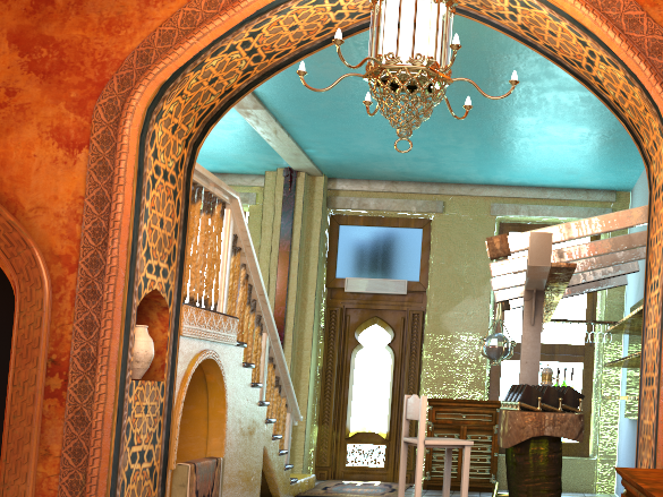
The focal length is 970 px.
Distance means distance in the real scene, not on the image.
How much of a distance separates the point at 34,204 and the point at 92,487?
1.92 meters

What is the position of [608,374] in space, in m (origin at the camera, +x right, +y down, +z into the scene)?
(3.99, 1.81, 13.49)

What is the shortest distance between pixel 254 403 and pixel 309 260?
14.6ft

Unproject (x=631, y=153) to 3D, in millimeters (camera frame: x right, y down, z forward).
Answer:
(3683, -1209, 11711)

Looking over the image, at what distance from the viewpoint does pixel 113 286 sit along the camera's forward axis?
21.9ft

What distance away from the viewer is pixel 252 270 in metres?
9.98

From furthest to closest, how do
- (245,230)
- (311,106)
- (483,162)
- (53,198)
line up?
(483,162), (311,106), (245,230), (53,198)

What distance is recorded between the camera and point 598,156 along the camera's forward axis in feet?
39.5

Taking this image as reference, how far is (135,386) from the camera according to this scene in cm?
699

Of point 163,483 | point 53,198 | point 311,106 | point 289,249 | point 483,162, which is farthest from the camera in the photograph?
point 289,249

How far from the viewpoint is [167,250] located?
749 centimetres

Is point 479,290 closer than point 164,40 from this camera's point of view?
No

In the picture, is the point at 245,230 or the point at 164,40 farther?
the point at 245,230

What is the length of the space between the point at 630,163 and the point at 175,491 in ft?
24.0

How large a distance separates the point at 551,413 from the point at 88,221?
11.8ft

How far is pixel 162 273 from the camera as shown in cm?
742

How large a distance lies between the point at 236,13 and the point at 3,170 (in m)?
1.85

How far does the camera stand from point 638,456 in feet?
22.4

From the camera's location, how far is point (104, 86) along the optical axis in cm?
697

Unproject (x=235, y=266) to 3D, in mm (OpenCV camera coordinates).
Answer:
(-927, 193, 9986)

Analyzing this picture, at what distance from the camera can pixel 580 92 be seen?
9610 mm

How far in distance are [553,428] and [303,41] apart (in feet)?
11.7

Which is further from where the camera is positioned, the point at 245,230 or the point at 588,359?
the point at 588,359
